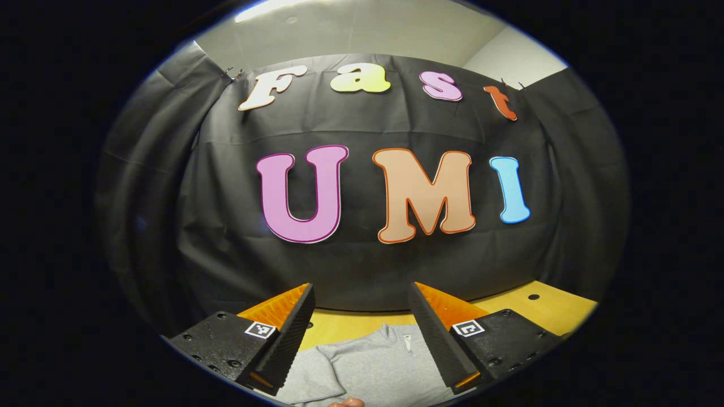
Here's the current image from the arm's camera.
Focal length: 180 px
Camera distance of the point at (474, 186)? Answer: 51 centimetres.
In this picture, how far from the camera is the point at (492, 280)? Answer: 46 centimetres.
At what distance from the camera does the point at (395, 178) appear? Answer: 50 centimetres.
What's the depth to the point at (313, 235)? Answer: 49 centimetres.
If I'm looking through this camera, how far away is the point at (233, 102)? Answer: 53 centimetres.
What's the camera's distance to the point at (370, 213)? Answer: 49 centimetres.
